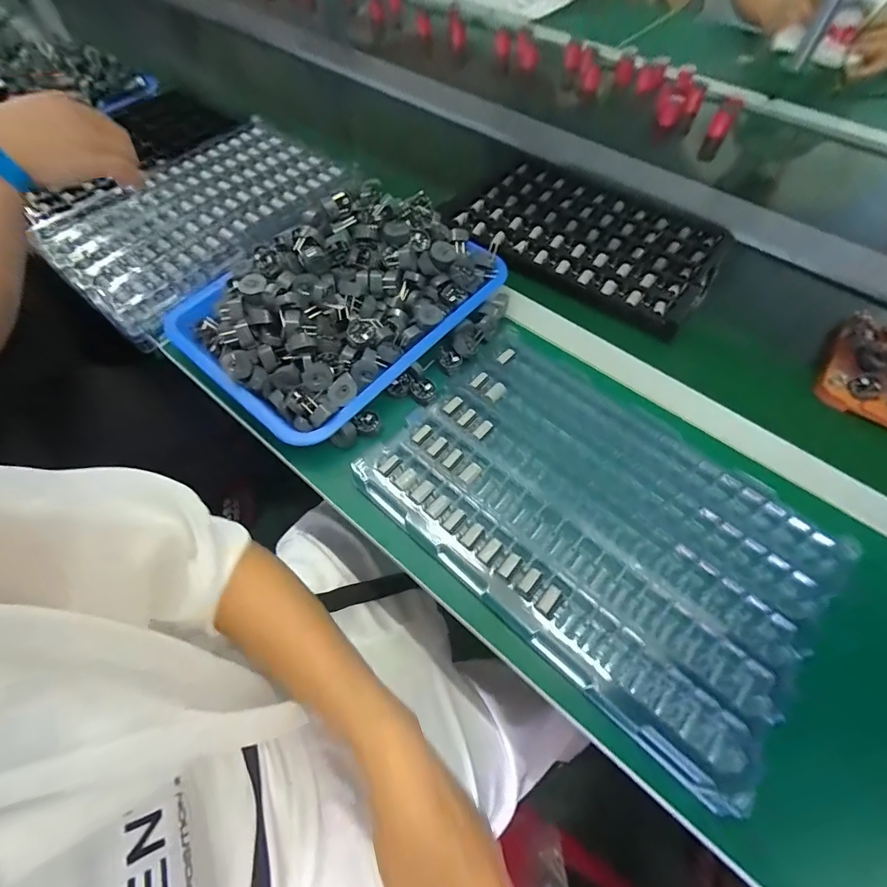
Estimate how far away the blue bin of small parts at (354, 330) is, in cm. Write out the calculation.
Edges: (227, 393), (436, 209)
Actual size ≈ 30.6 cm
Size in the image = √((436 − 227)² + (393 − 209)²) = 278 px
Focal length ≈ 430 px
Distance from the camera = focal length × actual size / size in the image = 430 × 30.6 / 278 = 47.3 cm
